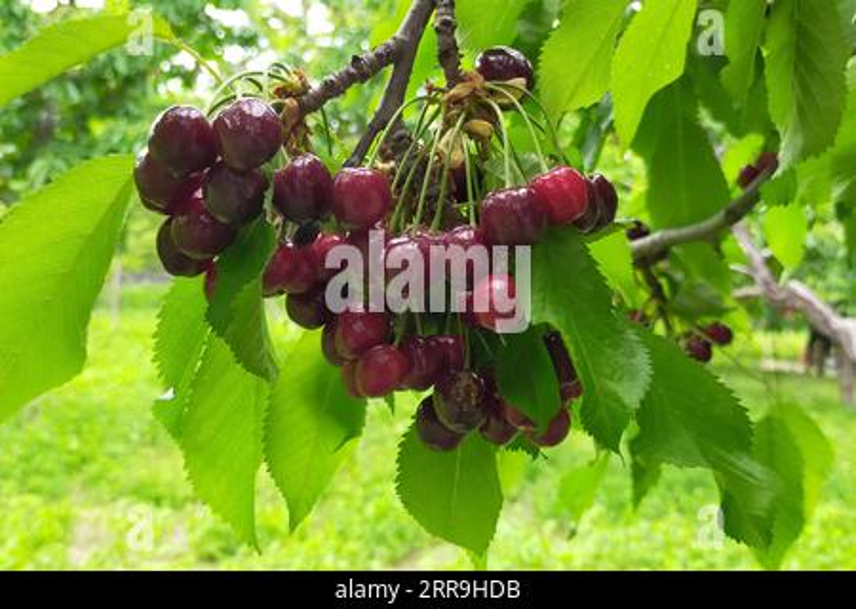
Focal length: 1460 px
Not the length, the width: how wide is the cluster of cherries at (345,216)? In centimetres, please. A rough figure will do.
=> About 15 cm across.
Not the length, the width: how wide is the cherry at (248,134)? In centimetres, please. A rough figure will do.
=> About 2 cm across.
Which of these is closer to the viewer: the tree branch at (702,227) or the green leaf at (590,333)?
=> That would be the green leaf.
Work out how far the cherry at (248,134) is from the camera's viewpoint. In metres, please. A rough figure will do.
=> Looks like 0.46 m.
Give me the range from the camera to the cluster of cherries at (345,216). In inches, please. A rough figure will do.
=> The depth is 19 in.
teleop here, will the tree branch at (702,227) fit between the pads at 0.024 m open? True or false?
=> true
